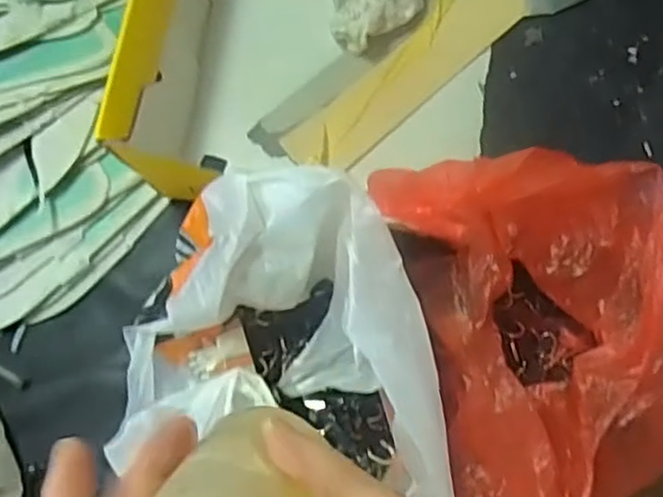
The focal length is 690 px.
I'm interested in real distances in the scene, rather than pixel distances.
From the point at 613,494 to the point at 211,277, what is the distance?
27.5cm

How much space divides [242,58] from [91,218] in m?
0.175

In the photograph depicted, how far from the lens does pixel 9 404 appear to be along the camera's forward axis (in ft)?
1.725

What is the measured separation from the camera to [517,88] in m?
0.545

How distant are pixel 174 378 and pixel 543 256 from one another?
25.7cm

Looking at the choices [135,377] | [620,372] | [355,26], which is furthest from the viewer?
[355,26]

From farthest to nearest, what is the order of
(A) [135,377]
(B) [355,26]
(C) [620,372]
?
(B) [355,26], (A) [135,377], (C) [620,372]

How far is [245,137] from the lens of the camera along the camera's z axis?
556 mm

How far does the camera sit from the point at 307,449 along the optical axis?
0.266m

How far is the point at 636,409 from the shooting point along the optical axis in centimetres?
39.5

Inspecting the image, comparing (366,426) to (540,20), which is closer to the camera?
(366,426)

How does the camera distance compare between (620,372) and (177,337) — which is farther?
(177,337)

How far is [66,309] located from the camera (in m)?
0.545

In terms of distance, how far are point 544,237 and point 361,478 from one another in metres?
0.249

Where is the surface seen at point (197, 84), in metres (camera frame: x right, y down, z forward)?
(-0.108, -0.134, 0.566)

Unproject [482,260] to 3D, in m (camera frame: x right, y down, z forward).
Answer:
(0.093, 0.008, 0.416)

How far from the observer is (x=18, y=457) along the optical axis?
1.701ft

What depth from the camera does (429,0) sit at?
56.3 cm

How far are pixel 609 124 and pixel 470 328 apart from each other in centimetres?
22.8

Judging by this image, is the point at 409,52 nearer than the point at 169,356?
No

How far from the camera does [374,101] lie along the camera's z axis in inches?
21.55

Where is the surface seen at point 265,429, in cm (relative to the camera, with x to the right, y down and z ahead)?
(-2.5, 6.9, 26.9)
